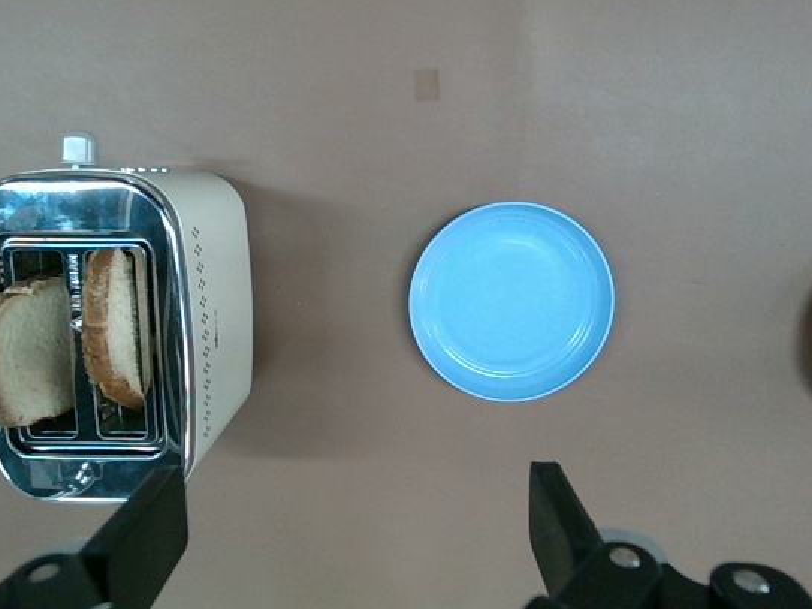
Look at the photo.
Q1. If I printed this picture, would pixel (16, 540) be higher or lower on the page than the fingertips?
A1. In the picture, pixel (16, 540) appears lower than the fingertips.

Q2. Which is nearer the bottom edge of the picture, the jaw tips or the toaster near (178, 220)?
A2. The jaw tips are closer to the bottom edge than the toaster near (178, 220).

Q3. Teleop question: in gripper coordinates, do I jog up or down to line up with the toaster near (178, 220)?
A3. It's up in the gripper's frame.

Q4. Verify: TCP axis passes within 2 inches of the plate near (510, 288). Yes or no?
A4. no

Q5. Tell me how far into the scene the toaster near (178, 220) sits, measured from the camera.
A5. Around 16.1 inches.

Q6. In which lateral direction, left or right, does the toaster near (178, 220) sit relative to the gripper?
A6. Left, I think.

